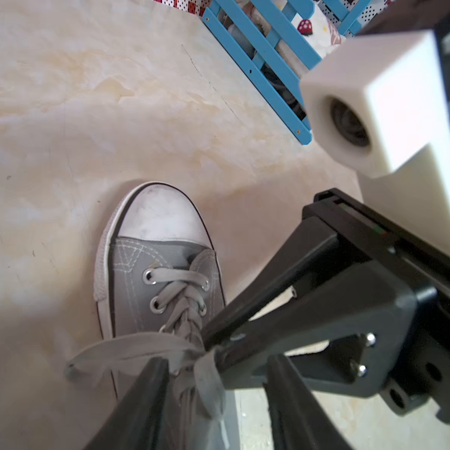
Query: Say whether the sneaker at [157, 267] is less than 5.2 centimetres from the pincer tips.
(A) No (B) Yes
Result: (A)
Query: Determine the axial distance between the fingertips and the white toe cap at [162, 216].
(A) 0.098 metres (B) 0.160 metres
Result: (A)
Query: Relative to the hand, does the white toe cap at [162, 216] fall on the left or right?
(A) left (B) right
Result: (A)
